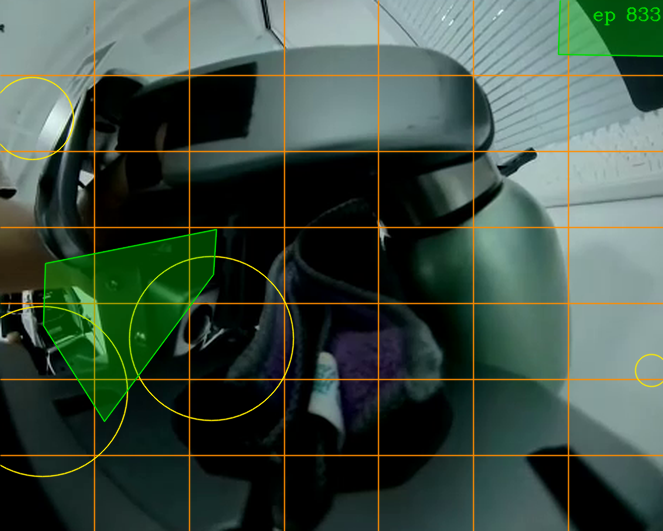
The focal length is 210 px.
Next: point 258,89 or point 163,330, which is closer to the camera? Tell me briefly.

Of point 258,89 and point 163,330, the shallower in depth is point 258,89.

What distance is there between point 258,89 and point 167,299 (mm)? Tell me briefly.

The actual distance between point 258,89 and point 167,299 is close to 81 millimetres.

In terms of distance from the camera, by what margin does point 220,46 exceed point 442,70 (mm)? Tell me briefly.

From the viewpoint, point 220,46 is farther than point 442,70 by approximately 1055 millimetres.

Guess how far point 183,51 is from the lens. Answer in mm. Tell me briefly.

In this image, the depth of point 183,51 is roughly 1072 millimetres.

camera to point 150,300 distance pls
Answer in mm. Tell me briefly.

Looking through the camera, point 150,300 is about 71 millimetres away.

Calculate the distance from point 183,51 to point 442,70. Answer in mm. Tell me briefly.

distance from point 183,51 to point 442,70 is roughly 2514 millimetres

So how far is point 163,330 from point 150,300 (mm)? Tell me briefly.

The segment joining point 163,330 and point 150,300 has a length of 13 millimetres.

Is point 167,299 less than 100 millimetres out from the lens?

Yep

